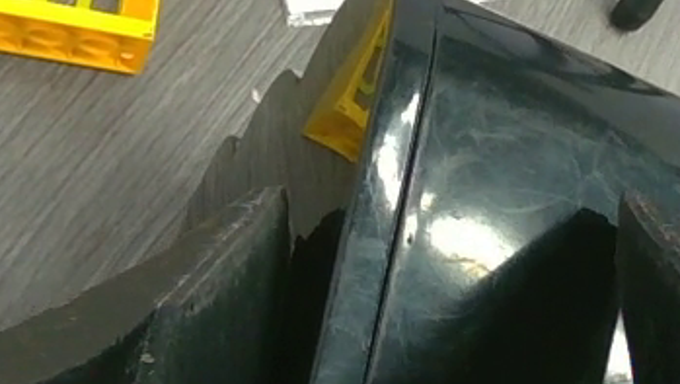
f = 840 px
Distance from the spot at pixel (429, 301) to the spot at pixel (92, 104)?
a. 32.2 cm
b. 14.3 cm
c. 21.4 cm
c
How far is the spot at pixel (92, 104) from where the picture was taken?
a. 15.8 cm
b. 8.1 cm
c. 31.1 cm
c
How far does the camera sit from the spot at pixel (497, 207)?
a. 13.3 cm
b. 20.7 cm
a
depth of the spot at pixel (76, 316)
a. 9.6 cm
b. 2.7 cm
c. 5.1 cm
d. 18.1 cm
a
Can you estimate how far the spot at pixel (76, 316) is from the spot at pixel (497, 207)?
a. 14.9 cm
b. 4.3 cm
c. 6.5 cm
d. 9.9 cm
c
Camera distance of the spot at pixel (429, 301)?
a. 12.7 cm
b. 7.2 cm
a
nearer the camera? the spot at pixel (587, 164) or the spot at pixel (0, 131)
a. the spot at pixel (587, 164)
b. the spot at pixel (0, 131)
a
